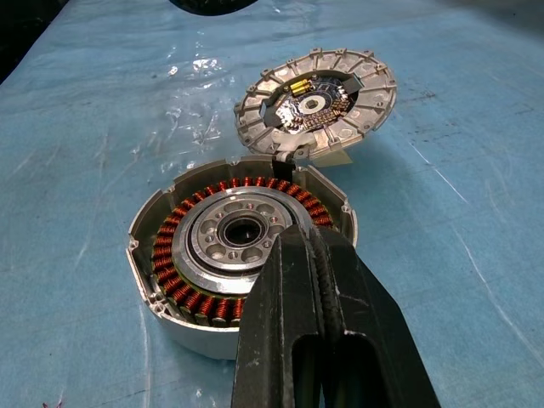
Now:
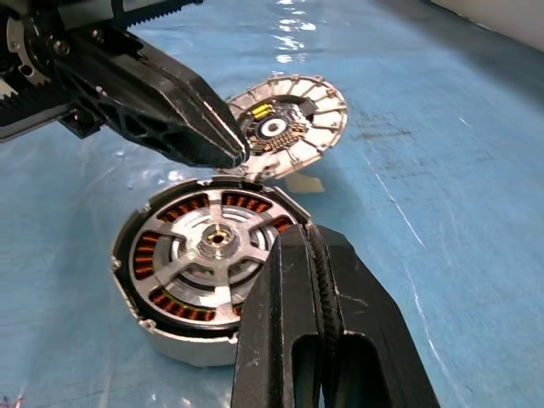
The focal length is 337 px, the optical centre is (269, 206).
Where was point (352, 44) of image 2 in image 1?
[359, 18]
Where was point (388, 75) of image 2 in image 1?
[403, 42]
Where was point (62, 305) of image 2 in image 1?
[93, 305]
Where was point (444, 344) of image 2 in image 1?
[514, 308]
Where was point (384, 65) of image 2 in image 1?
[396, 33]
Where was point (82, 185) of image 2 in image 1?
[101, 185]
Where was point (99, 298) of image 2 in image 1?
[130, 295]
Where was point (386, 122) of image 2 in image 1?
[408, 88]
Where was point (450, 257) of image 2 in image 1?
[504, 214]
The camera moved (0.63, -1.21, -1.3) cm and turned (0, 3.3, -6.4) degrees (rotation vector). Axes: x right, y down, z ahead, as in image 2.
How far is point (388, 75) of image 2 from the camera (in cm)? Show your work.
Match in image 1: (403, 42)
Lens distortion: small
Without the rotation = (403, 42) rotated by (0, -3.3, 6.4) degrees = (398, 60)
Shift in y = 60 - 75 = -15 px
Pixels from centre = 60 - 206 = -146 px
Depth = (focal length × move down - pixels from centre × move ahead) / shift = (337 × (-1.21) - (-146) × (-1.3)) / (-15) = (-407.77 - 189.8) / (-15) = -597.57 / (-15) = 39.8 cm
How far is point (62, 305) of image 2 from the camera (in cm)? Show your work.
Match in image 1: (93, 305)
Lens distortion: small
Without the rotation = (93, 305) rotated by (0, -3.3, 6.4) degrees = (57, 286)
Shift in y = 286 - 305 = -19 px
Pixels from centre = 286 - 206 = 80 px
Depth = (focal length × move down - pixels from centre × move ahead) / shift = (337 × (-1.21) - 80 × (-1.3)) / (-19) = (-407.77 - (-104)) / (-19) = -303.77 / (-19) = 16.0 cm
